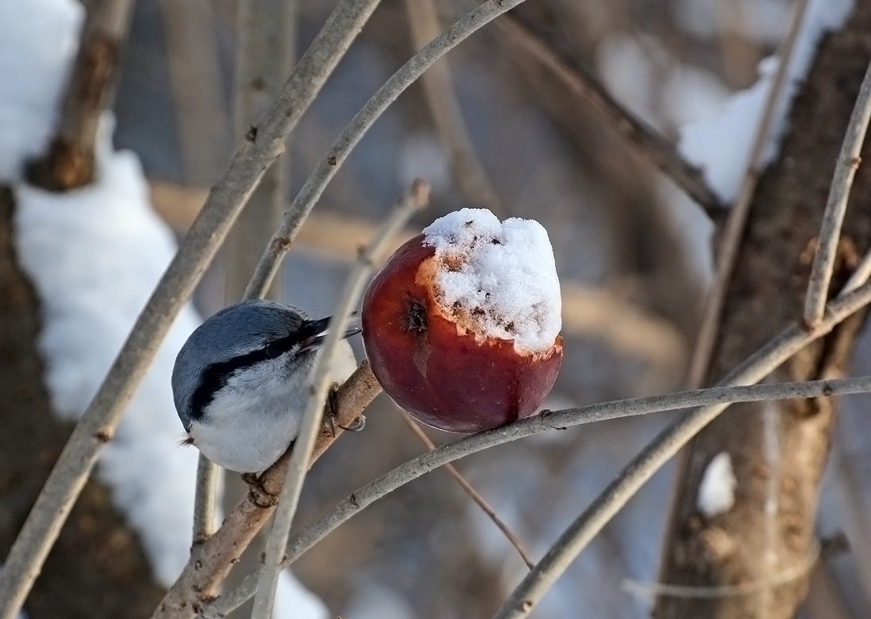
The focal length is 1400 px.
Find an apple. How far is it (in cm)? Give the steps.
Location: (466, 322)
Opposite edges: (440, 427), (494, 216)
Apparent span = √((494 − 440)² + (427 − 216)²) = 218 px
Actual span ≈ 6.6 cm
Distance = focal length × actual span ÷ apparent span = 1400 × 6.6 ÷ 218 = 42.4 cm
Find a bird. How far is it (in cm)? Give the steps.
Location: (252, 381)
Opposite edges: (199, 450), (304, 313)
Apparent span = √((304 − 199)² + (450 − 313)²) = 173 px
Actual span ≈ 6.4 cm
Distance = focal length × actual span ÷ apparent span = 1400 × 6.4 ÷ 173 = 51.8 cm
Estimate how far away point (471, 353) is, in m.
0.422
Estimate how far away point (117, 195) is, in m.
0.783
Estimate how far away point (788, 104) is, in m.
0.684
